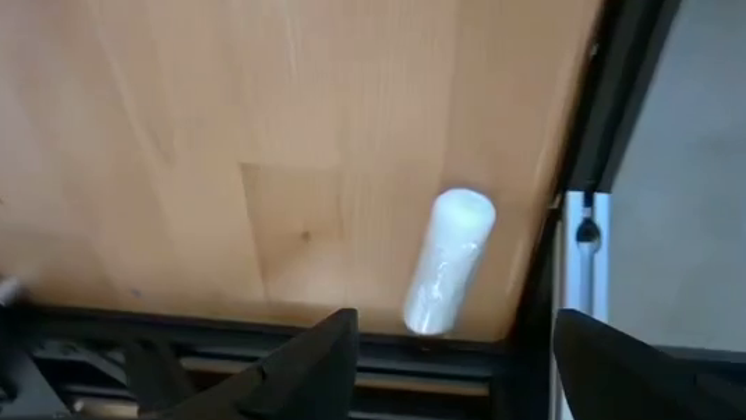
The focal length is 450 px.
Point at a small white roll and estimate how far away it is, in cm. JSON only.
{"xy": [462, 215], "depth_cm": 21.6}
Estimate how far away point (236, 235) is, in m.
0.24
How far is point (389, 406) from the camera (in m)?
0.29
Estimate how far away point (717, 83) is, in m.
0.18
